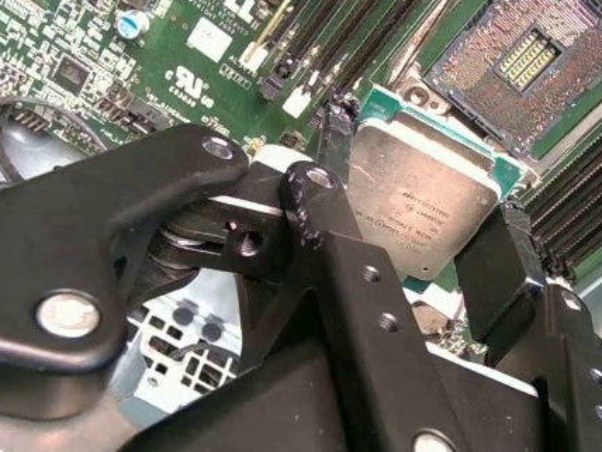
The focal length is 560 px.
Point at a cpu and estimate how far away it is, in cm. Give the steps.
Pixel: (415, 182)
Edges: (351, 149), (477, 229)
Size in the image = √((477 - 351)² + (229 - 149)²) = 149 px
Physical size ≈ 4.0 cm
Distance from the camera = focal length × physical size / size in the image = 560 × 4.0 / 149 = 15.0 cm
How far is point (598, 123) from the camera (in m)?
0.213
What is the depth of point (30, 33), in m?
0.205
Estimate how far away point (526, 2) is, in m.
0.190
